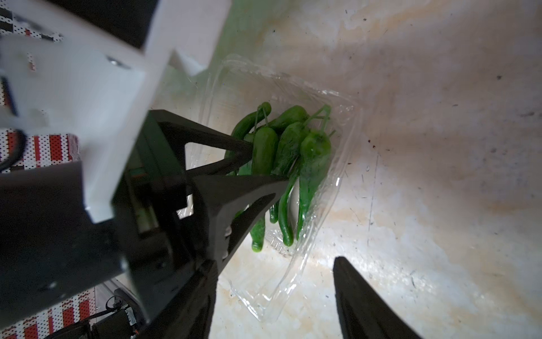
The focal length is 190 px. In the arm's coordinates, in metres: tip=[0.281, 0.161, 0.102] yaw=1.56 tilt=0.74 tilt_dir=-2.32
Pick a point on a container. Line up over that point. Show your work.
Container: pixel (262, 276)
Spot straight below the gripper: (331, 227)
Gap right in the picture: about -0.080 m
Gap up in the picture: about -0.068 m
Picture right, in the arm's axes = (cos(yaw), sin(yaw)) = (cos(1.56), sin(1.56)) = (0.011, 1.000)
Picture up, in the arm's axes = (-sin(yaw), cos(yaw)) = (-1.000, 0.011)
Move = gap right * picture right + gap up * picture up = -0.080 * (0.011, 1.000) + (-0.068) * (-1.000, 0.011) = (0.067, -0.081) m
New position = tip + move = (0.281, 0.161) + (0.067, -0.081) = (0.348, 0.080) m
Length of the move = sqrt(0.067^2 + (-0.081)^2) = 0.105 m
Lined up before the move (within 0.02 m)? 0.105 >= 0.02, so no
